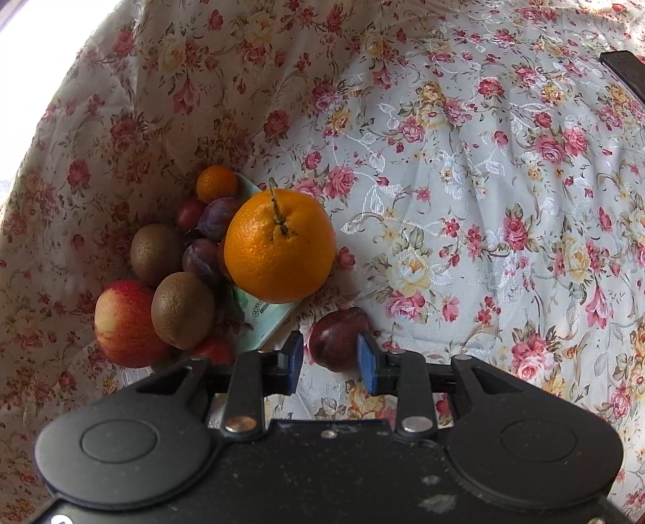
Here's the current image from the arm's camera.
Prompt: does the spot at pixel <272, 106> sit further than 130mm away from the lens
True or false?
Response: True.

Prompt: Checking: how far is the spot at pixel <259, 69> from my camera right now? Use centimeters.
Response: 20.9cm.

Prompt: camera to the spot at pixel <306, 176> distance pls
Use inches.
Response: 9.1in.

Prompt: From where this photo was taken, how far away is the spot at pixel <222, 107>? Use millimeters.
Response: 211mm.

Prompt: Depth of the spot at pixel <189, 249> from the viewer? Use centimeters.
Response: 21.5cm.

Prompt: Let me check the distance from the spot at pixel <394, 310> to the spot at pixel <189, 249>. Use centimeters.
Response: 15.8cm.

